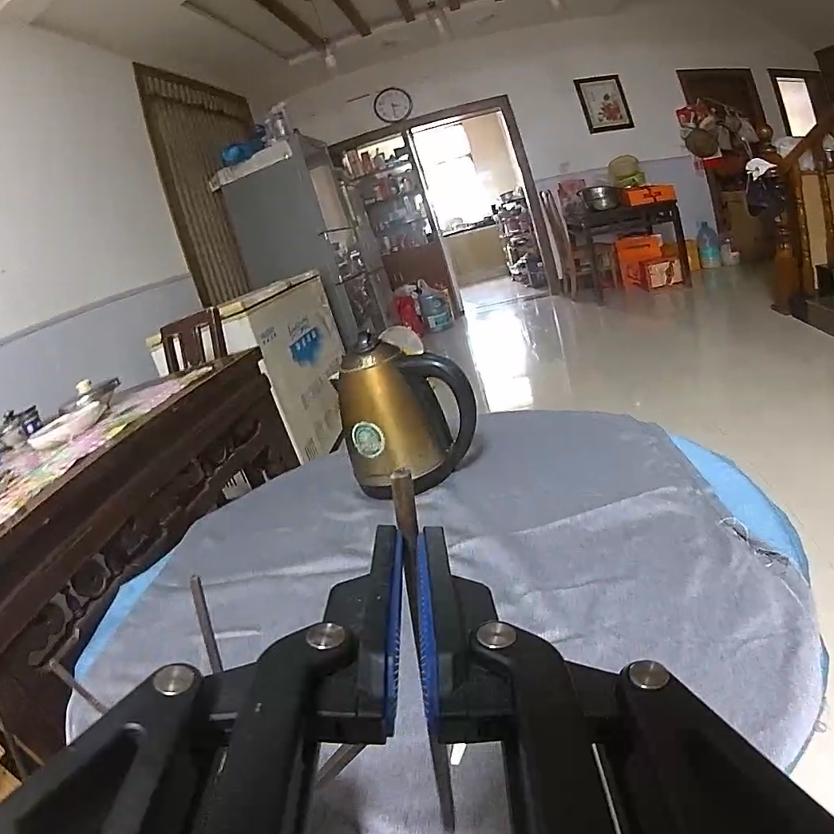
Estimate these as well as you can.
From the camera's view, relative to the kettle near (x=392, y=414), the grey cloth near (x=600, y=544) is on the right.
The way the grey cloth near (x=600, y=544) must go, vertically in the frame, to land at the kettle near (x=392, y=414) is up.
